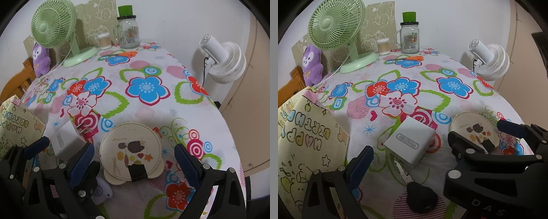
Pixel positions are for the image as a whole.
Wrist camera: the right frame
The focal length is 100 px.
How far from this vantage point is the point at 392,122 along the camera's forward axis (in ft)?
0.494

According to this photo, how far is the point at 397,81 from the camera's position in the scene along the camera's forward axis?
222 mm

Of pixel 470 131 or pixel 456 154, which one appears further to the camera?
pixel 470 131

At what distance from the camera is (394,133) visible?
4.36 inches

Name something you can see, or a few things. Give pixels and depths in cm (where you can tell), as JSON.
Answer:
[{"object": "serrated knife", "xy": [421, 197], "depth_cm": 8.3}, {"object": "white charger block", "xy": [411, 143], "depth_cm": 10.3}, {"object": "white fan", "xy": [490, 60], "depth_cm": 42.6}, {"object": "green fan", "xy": [335, 25]}, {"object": "glass jar", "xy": [410, 40]}, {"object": "purple plush", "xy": [311, 65]}]

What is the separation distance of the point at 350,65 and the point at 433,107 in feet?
1.129

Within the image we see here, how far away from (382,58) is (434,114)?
1.080ft

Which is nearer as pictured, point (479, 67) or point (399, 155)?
point (399, 155)

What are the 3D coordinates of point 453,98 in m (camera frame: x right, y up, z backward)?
(0.074, 0.037, -0.181)

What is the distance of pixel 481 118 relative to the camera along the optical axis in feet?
0.458

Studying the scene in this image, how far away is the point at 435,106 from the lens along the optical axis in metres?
0.168

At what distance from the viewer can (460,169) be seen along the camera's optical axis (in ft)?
0.187

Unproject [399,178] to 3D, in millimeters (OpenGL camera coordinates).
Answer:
(-16, -68, -101)

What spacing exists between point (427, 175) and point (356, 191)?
8.8 centimetres

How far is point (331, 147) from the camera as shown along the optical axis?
86mm

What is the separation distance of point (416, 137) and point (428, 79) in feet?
0.524

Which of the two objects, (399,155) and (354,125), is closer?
(399,155)

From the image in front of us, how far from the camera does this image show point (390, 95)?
0.191m
